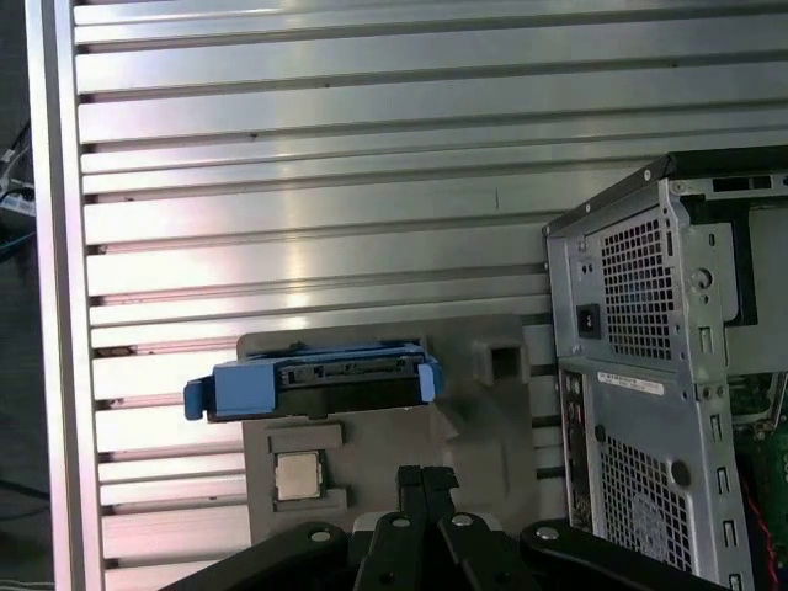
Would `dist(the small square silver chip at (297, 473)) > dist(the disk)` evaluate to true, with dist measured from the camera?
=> Yes.
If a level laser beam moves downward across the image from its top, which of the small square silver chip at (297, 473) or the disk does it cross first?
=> The disk.
